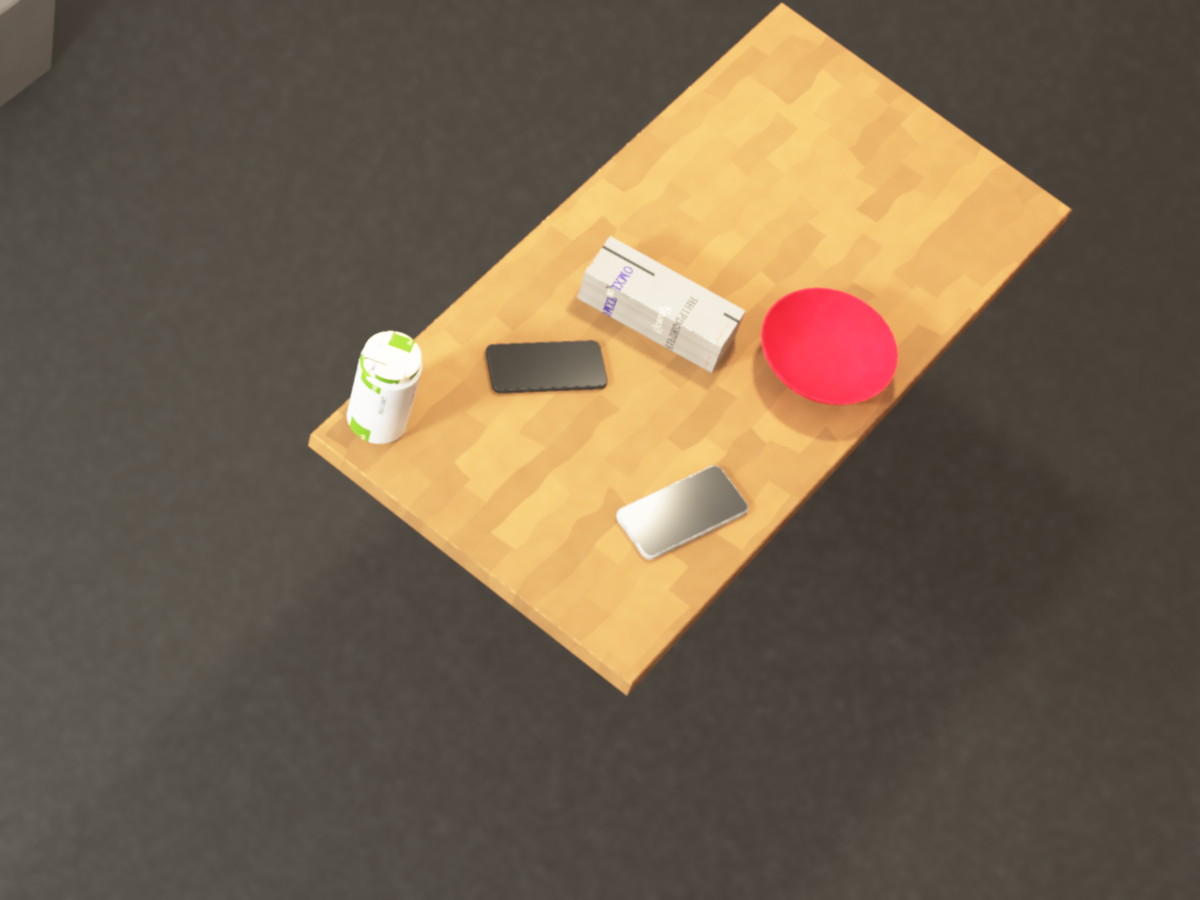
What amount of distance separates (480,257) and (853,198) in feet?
2.70

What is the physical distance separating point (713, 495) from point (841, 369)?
0.28m

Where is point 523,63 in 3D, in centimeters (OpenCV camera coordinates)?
(-12.5, -63.0, 488.7)

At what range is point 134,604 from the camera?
420.9 cm

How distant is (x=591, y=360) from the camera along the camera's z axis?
3786 millimetres

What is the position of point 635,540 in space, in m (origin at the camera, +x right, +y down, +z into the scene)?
(0.043, 0.110, 3.653)

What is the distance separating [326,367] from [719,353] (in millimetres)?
900

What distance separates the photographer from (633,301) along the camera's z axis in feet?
12.44

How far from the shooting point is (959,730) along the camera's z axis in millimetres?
4361

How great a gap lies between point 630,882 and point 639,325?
81.3 centimetres

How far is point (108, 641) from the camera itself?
4.17 metres

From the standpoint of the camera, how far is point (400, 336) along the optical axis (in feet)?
11.75

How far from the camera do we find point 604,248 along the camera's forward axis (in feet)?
12.54

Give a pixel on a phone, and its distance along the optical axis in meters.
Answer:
(546, 366), 3.767 meters

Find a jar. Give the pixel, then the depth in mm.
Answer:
(385, 387), 3560 mm

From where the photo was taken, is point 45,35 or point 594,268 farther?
point 45,35

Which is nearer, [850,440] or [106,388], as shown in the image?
[850,440]

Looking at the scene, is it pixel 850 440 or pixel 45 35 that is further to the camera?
pixel 45 35

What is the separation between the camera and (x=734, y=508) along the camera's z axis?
370.6 centimetres
